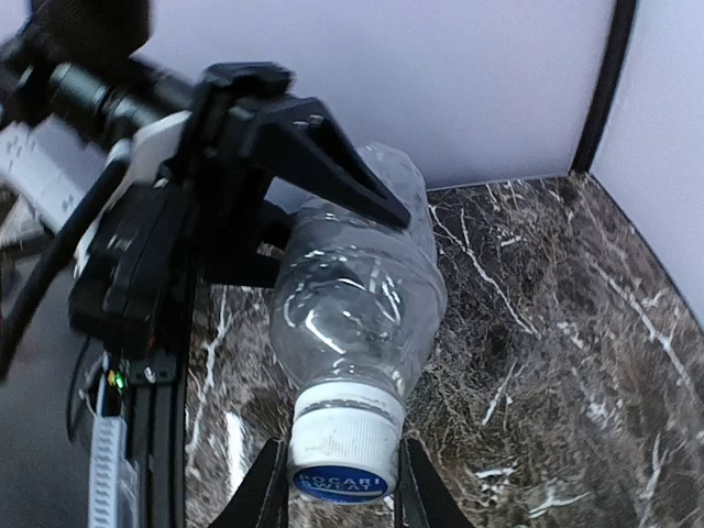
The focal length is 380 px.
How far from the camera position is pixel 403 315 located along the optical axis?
0.12m

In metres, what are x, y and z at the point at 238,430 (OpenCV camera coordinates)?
(-0.111, 0.177, 0.367)

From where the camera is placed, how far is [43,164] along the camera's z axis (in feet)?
1.00

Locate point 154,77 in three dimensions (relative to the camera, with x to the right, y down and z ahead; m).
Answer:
(-0.089, -0.089, 0.148)

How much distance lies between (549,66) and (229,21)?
1.593ft

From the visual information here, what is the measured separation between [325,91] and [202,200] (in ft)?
1.31

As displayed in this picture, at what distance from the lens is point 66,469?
12.89 inches

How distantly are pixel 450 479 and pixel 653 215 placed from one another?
1.761 ft

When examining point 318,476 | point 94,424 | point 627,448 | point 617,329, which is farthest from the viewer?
point 617,329

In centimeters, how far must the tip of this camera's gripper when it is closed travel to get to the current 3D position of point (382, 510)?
28.1

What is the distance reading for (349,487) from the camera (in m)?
0.08

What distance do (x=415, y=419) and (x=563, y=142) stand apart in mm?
578

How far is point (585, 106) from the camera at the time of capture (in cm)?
54.9

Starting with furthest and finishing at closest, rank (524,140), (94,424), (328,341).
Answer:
(524,140)
(94,424)
(328,341)

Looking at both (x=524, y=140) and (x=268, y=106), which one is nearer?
(x=268, y=106)

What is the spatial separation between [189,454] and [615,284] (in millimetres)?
589

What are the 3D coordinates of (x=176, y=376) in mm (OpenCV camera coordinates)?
(-195, 132, 404)

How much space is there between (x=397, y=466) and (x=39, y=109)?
9.47 inches

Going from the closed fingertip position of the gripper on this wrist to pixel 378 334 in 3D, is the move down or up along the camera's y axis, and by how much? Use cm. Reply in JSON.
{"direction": "up", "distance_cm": 3.1}

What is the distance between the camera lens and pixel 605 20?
1.378 feet

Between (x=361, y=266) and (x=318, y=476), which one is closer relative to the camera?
(x=318, y=476)

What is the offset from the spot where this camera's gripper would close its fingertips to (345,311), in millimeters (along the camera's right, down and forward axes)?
(1, -37, 24)

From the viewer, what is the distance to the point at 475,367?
15.46 inches

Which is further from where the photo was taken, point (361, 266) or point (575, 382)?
point (575, 382)

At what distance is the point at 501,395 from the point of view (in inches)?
14.48

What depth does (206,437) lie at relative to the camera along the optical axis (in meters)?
0.36

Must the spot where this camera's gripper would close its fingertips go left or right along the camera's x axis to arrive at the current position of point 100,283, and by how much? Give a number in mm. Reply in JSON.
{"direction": "left", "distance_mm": 60}
